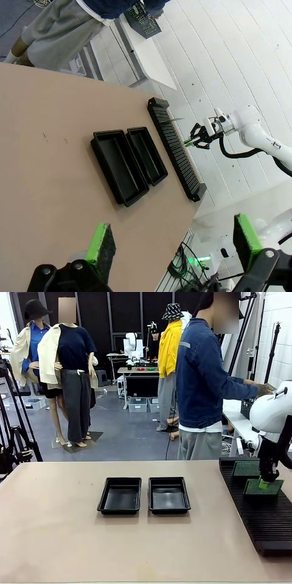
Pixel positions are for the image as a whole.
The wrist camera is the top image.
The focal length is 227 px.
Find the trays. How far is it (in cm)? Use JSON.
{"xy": [119, 166], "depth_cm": 58.9}
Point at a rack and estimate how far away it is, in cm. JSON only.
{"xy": [174, 147], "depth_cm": 98.9}
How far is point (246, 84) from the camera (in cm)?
195.2
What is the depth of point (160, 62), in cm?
154.4
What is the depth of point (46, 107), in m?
0.42
